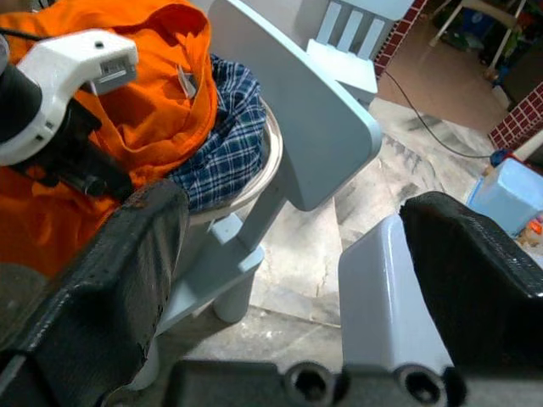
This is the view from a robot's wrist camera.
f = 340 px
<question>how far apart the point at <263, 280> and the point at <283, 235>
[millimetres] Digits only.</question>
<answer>173</answer>
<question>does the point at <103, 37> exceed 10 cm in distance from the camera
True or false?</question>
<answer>True.</answer>
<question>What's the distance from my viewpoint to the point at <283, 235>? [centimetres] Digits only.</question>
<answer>107.7</answer>
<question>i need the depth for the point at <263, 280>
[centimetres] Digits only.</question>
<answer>96.2</answer>
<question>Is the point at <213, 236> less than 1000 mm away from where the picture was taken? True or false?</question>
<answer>True.</answer>
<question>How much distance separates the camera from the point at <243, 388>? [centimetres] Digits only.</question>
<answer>4.9</answer>
